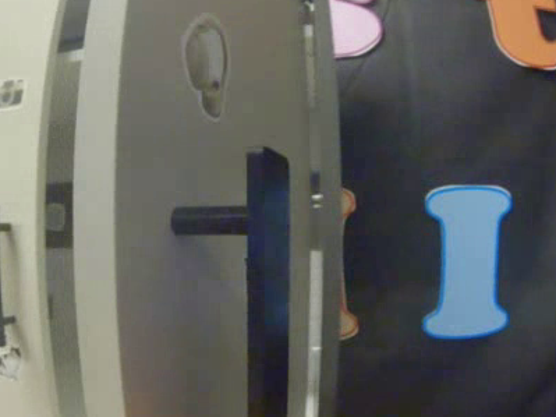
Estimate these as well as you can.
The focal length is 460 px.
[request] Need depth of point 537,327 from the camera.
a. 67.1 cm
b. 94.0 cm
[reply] a. 67.1 cm
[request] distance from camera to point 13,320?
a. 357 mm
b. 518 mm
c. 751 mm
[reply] a. 357 mm
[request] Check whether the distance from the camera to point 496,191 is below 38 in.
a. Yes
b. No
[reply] a. Yes
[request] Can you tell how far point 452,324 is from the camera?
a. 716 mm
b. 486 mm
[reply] a. 716 mm
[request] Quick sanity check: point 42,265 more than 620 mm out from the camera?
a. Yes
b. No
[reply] b. No
